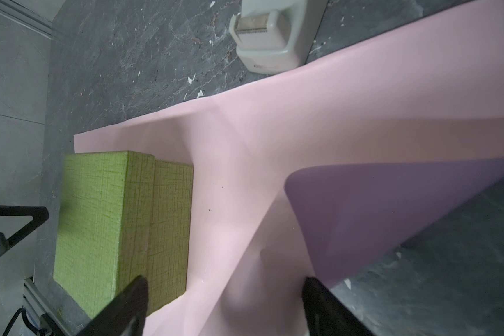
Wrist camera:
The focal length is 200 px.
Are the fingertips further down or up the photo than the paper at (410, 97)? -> In the photo, the fingertips appear further down.
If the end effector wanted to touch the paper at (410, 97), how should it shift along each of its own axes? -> Shift 10.7 centimeters right, 7.3 centimeters up and 5.6 centimeters forward.
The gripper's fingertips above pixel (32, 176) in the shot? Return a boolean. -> False.
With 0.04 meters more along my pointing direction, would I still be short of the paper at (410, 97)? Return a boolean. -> True
